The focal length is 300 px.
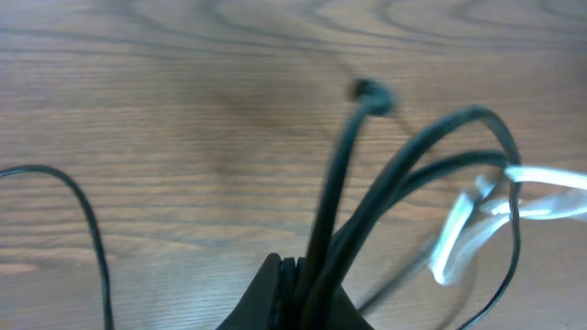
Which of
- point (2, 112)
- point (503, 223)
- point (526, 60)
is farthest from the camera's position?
point (526, 60)

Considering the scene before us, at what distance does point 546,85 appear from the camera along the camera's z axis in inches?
14.77

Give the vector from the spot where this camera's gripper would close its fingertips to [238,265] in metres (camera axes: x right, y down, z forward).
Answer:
(-0.052, 0.059, 0.180)

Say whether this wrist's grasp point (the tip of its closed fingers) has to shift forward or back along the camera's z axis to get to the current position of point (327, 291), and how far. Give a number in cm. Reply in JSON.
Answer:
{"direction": "back", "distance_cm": 2.7}

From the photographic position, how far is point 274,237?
285 millimetres

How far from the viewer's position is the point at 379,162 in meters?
0.317

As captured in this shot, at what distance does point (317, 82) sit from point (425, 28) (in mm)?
160

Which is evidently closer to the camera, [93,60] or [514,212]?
[93,60]

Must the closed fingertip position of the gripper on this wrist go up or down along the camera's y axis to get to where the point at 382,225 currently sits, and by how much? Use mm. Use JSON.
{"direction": "down", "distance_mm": 27}

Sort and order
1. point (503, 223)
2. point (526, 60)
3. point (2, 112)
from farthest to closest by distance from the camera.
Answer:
point (526, 60) > point (503, 223) > point (2, 112)

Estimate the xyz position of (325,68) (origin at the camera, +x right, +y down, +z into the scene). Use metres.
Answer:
(0.033, -0.107, 0.329)

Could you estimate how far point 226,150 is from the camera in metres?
0.294

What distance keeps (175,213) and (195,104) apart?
108 millimetres

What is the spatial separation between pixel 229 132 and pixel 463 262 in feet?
0.912

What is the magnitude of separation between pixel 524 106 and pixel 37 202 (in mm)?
529

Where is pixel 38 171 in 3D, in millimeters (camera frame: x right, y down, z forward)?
(-230, 6, 263)

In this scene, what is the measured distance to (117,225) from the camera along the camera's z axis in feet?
0.869

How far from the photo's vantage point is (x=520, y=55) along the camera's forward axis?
14.88 inches

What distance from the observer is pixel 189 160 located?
286 mm

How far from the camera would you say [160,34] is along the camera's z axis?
30.6cm

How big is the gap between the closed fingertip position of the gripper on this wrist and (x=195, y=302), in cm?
20.9

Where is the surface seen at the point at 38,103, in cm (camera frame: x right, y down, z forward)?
(-23.9, -5.8, 27.4)

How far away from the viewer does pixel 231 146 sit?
11.63 inches

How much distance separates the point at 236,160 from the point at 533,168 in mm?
343

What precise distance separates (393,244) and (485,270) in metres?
0.108

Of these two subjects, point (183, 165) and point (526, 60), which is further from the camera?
point (526, 60)

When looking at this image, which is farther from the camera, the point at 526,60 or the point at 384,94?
the point at 526,60
